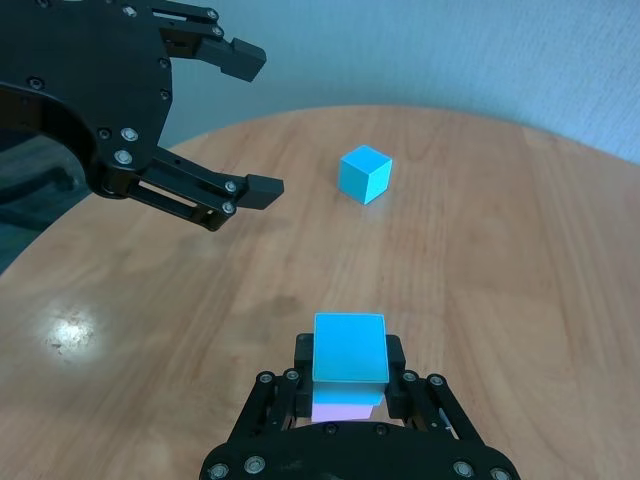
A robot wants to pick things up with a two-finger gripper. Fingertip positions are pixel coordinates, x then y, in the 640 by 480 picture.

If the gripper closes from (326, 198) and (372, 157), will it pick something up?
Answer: Yes

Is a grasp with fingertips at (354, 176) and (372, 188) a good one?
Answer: No

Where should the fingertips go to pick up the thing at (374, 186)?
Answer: [[325, 198], [396, 167]]

